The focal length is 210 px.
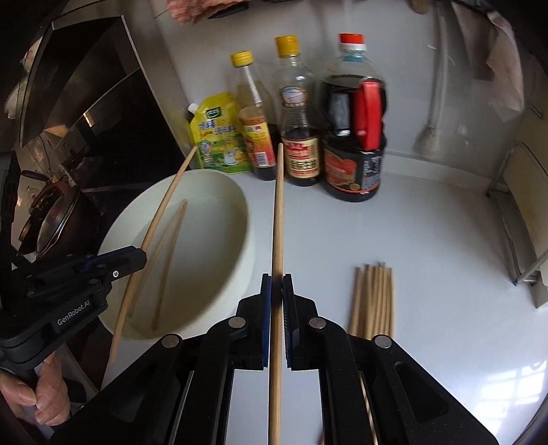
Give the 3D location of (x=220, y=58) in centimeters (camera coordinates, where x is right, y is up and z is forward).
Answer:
(-9.9, 31.7, 27.3)

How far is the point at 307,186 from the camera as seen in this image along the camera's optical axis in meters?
0.375

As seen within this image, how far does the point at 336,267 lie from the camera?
275 mm

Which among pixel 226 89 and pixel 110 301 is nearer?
pixel 110 301

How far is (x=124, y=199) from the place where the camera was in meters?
0.505

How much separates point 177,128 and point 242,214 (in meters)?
0.237

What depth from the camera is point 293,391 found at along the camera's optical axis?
0.190 metres

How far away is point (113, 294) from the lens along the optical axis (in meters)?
0.267

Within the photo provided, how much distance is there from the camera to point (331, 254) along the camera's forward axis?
0.288 metres

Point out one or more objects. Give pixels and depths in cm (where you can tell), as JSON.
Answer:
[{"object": "counter", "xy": [428, 240], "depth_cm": 26.4}, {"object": "bottles", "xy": [300, 113], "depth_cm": 27.1}, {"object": "plate", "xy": [240, 205]}]

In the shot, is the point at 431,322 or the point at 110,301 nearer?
the point at 431,322

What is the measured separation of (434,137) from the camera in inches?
10.22

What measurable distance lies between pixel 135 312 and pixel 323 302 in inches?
10.93

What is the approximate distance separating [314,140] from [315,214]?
0.118 meters

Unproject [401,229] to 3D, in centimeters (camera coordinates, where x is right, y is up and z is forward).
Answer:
(19.7, 0.5, 28.6)

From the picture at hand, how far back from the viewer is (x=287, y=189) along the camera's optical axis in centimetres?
38.1

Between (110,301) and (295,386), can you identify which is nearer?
(295,386)

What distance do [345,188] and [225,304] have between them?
0.244 m
